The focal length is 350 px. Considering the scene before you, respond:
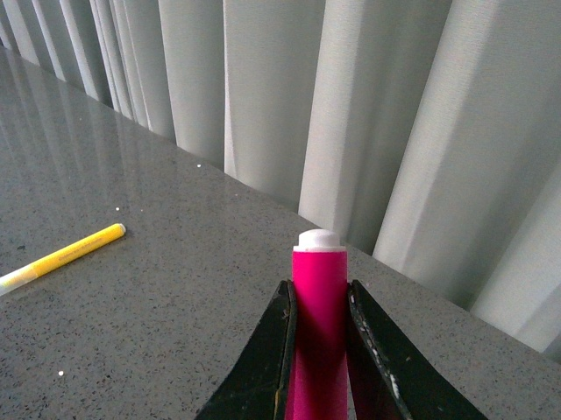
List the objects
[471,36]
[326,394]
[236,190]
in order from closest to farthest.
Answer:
[326,394]
[471,36]
[236,190]

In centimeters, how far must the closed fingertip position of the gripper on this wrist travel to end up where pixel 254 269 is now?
29.0

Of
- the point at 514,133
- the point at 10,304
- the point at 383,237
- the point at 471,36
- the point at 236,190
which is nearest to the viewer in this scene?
the point at 471,36

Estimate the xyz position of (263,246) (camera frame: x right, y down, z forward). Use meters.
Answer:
(-0.021, 0.039, 0.420)

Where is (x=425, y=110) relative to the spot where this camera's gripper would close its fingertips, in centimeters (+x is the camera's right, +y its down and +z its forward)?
(11.7, -11.2, 19.9)

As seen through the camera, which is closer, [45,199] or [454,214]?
[454,214]

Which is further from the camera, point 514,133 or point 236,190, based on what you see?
point 236,190

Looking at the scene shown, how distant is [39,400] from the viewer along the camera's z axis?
253 mm

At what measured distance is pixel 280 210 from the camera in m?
0.48

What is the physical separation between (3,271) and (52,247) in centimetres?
4.8

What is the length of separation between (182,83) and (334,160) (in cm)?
27.1

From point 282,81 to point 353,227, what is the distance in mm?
203

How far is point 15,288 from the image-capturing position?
332 mm

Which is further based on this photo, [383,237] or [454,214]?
[383,237]

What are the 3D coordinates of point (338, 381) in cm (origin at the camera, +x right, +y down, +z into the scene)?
(1.5, 4.2, 8.8)

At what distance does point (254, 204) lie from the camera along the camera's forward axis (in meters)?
0.49

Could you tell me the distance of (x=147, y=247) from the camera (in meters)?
0.40

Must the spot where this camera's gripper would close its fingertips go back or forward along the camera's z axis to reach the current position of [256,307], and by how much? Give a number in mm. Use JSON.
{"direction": "forward", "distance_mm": 240}

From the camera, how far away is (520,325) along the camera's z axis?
0.33 meters

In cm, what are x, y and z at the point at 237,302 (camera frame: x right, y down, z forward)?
(-4.2, 8.7, 34.3)

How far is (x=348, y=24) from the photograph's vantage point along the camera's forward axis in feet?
0.98

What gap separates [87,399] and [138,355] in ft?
0.15

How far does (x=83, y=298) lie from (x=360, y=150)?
0.32 m

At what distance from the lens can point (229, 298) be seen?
0.35 meters

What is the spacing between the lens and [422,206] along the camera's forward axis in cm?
33.9

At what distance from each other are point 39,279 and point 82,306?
6.4cm

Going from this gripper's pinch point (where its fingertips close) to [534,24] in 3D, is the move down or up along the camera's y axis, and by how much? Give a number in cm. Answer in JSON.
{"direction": "up", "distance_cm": 15.3}
